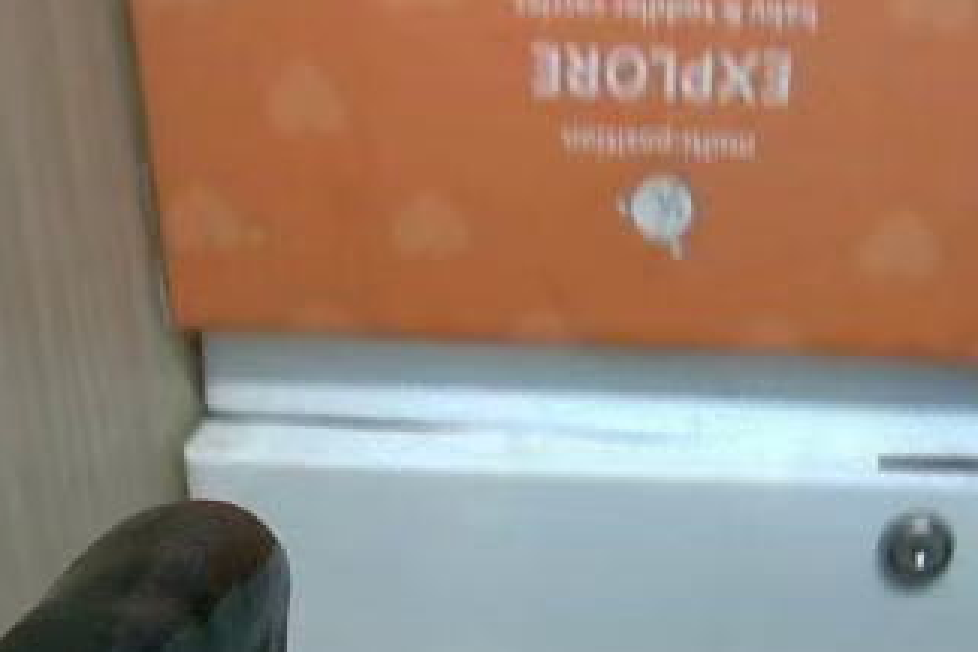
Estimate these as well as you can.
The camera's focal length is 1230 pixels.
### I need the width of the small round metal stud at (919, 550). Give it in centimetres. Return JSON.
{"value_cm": 2.2}

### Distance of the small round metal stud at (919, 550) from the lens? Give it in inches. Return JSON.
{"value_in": 13.9}

